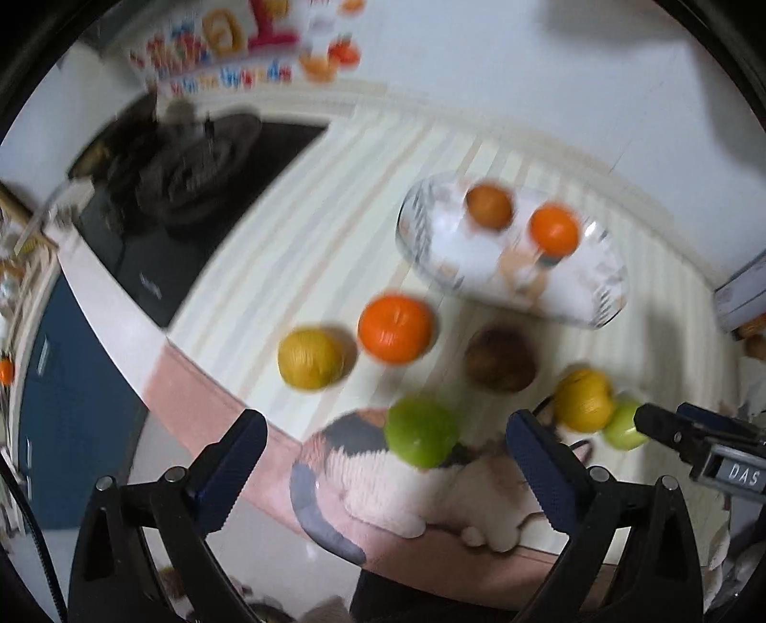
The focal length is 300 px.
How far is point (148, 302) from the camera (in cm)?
31.3
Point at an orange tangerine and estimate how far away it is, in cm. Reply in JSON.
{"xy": [396, 328], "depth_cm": 23.6}
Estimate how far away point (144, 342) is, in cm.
29.8
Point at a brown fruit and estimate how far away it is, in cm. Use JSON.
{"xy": [501, 358], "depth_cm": 21.4}
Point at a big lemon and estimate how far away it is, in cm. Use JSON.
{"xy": [583, 398], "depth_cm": 20.4}
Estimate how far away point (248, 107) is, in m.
0.469
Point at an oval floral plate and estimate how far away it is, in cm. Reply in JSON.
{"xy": [589, 287], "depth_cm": 28.3}
